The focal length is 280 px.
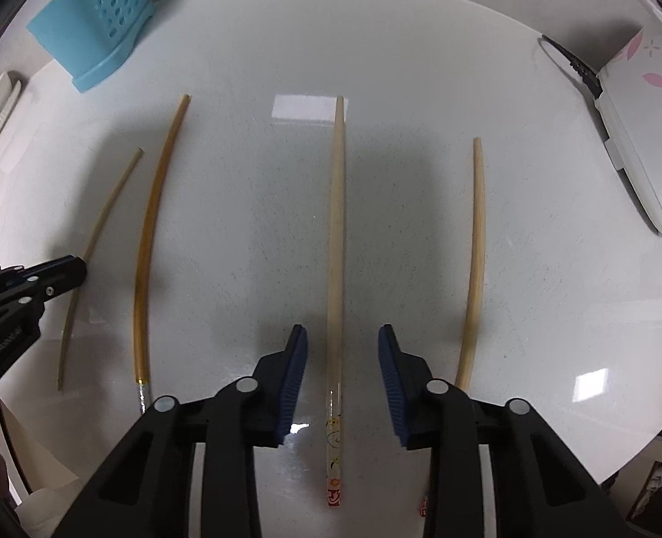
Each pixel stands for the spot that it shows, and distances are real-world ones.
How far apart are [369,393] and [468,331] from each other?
0.06 m

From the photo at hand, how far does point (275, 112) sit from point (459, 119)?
119 millimetres

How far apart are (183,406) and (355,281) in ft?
0.30

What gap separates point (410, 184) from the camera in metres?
0.14

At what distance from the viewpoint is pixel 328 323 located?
0.423ft

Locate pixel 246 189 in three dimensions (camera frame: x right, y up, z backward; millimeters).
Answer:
(-45, 42, -138)

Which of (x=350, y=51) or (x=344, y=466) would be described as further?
(x=350, y=51)

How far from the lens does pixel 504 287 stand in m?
0.13

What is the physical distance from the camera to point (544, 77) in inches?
6.46

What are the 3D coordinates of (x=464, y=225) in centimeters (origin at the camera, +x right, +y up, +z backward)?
(7.3, 2.4, -13.8)

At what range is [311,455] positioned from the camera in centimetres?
11.9

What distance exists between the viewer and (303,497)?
0.11m

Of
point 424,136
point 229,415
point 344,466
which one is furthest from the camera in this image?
point 424,136

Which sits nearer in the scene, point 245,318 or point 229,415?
point 229,415

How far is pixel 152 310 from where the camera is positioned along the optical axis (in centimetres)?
12.8

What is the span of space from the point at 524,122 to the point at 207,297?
0.808 ft

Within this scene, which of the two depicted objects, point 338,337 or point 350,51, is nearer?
point 338,337

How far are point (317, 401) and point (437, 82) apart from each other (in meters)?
0.22

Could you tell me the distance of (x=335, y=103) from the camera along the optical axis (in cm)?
14.8

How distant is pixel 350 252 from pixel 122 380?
0.509 feet

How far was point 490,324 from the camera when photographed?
0.426 feet

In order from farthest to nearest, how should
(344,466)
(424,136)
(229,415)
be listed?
(424,136) > (344,466) > (229,415)

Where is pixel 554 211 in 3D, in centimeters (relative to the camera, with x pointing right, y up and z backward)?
(15.4, 4.0, -14.1)
